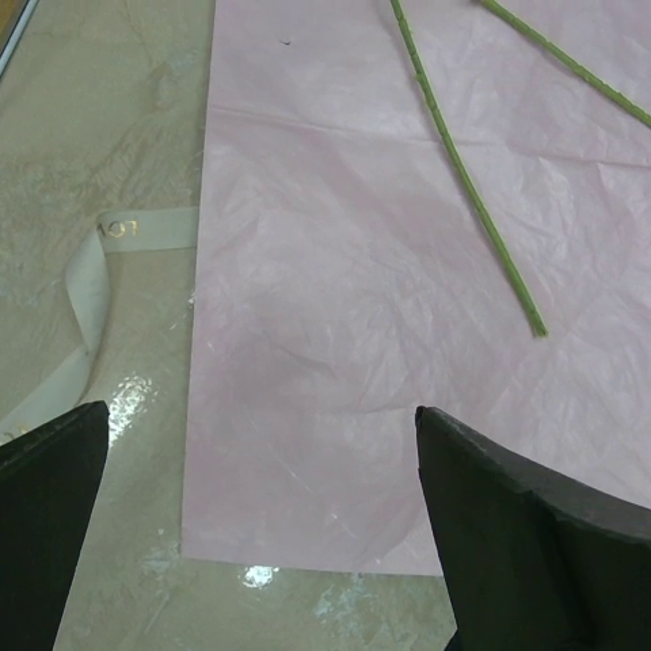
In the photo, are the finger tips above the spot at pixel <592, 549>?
Yes.

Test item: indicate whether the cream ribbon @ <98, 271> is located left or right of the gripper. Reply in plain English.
Confirmed: left.

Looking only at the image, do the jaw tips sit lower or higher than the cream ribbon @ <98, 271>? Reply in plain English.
The jaw tips are lower in the image.

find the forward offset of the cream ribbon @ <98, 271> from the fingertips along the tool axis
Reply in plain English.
Roughly 14.3 cm.

